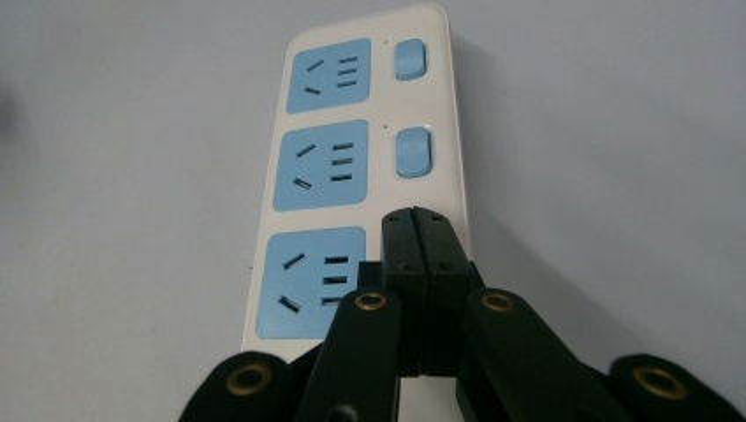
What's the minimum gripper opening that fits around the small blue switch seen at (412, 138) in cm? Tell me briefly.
1.1 cm
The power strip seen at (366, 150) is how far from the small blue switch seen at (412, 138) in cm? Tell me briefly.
About 1.6 cm.
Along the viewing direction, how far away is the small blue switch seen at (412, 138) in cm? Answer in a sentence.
It's roughly 12.9 cm from the lens.
